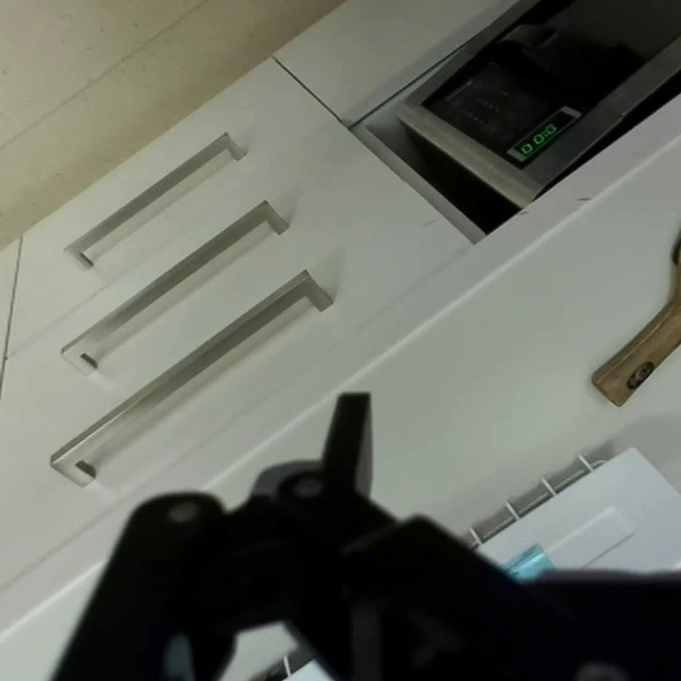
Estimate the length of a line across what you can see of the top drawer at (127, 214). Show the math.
True span ≈ 45.0 cm
Opposite edges: (16, 293), (306, 90)
Span in pixels = √((306 - 16)² + (293 - 90)²) = 354 px
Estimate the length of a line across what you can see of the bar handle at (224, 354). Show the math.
True span ≈ 23.6 cm
Opposite edges: (62, 474), (319, 285)
Span in pixels = √((319 - 62)² + (474 - 285)²) = 319 px
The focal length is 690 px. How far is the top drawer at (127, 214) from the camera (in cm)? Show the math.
Distance = focal length · true span / span in pixels = 690 · 45.0 / 354 = 87.7 cm
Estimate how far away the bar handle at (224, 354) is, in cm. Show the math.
Distance = focal length · true span / span in pixels = 690 · 23.6 / 319 = 51.0 cm
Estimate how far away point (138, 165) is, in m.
0.978
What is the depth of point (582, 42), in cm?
63.4
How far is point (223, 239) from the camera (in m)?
0.647
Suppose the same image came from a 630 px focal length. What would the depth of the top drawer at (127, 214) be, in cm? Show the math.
Distance = focal length · true span / span in pixels = 630 · 45.0 / 354 = 80.1 cm
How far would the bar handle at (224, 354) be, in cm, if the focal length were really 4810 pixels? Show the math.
Distance = focal length · true span / span in pixels = 4810 · 23.6 / 319 = 355.8 cm
